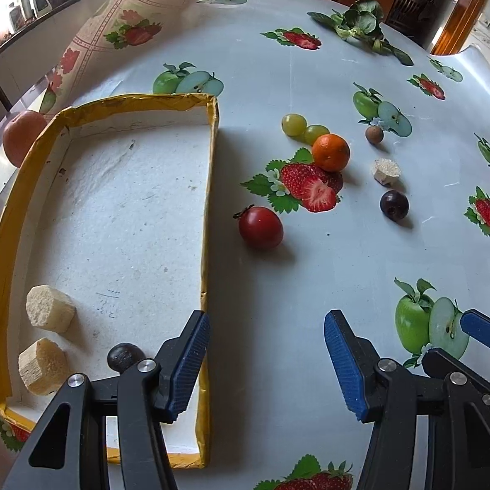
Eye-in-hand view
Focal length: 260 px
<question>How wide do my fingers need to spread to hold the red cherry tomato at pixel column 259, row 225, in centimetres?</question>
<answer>I'd say 2.9 centimetres.</answer>
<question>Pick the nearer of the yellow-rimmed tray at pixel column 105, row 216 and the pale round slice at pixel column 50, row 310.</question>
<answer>That would be the pale round slice.</answer>
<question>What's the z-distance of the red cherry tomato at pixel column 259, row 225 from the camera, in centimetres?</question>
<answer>It's roughly 17.7 centimetres from the lens.</answer>
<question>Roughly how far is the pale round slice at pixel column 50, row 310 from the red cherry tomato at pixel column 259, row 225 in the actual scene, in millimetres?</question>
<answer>Roughly 163 millimetres in a straight line.</answer>
